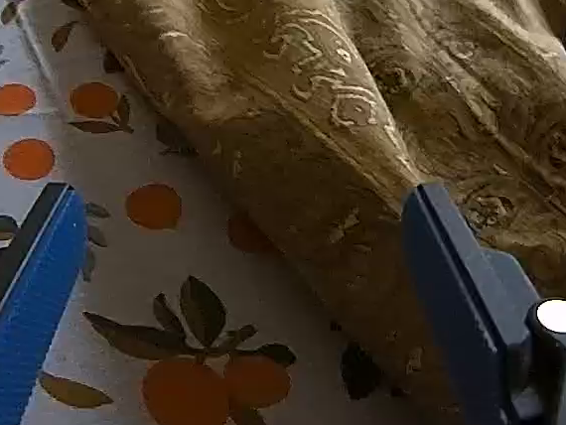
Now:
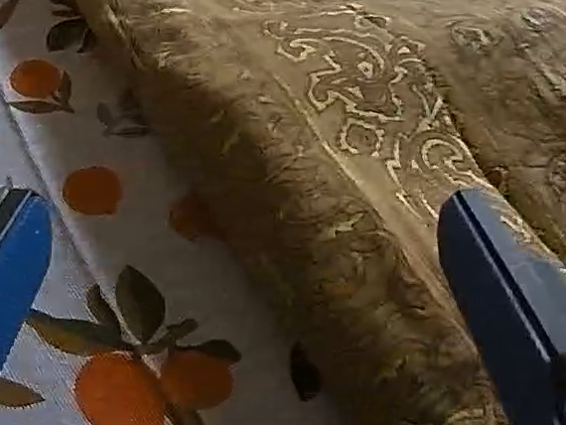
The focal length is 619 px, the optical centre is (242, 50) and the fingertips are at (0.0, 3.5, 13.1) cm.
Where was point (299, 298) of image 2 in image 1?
[333, 300]
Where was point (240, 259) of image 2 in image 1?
[292, 270]
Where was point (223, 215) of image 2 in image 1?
[268, 228]
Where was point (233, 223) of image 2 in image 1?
[277, 236]
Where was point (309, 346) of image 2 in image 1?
[365, 346]
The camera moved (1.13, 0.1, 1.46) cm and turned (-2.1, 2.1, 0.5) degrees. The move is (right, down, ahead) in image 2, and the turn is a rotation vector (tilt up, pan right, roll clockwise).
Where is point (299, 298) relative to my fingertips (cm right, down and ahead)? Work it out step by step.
Same point in image 1: (333, 300)
Lens distortion: too large to triangulate
Depth by eye ≈ 15.2 cm
Right of the camera ≈ 1.5 cm
Down from the camera ≈ 6.5 cm
Offset = (right, down, depth) - fingertips = (1.5, 6.5, 15.2) - (0.0, 3.5, 13.1) = (1.5, 3.0, 2.1) cm
Is that point where the fingertips would close? no
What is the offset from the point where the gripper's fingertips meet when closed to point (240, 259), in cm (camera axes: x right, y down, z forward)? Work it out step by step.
Same point in image 1: (292, 270)
Lens distortion: too large to triangulate
Depth by eye ≈ 17.7 cm
Right of the camera ≈ 0.0 cm
Down from the camera ≈ 6.2 cm
Offset = (right, down, depth) - fingertips = (0.0, 6.2, 17.7) - (0.0, 3.5, 13.1) = (0.0, 2.7, 4.6) cm
Is that point where the fingertips would close? no
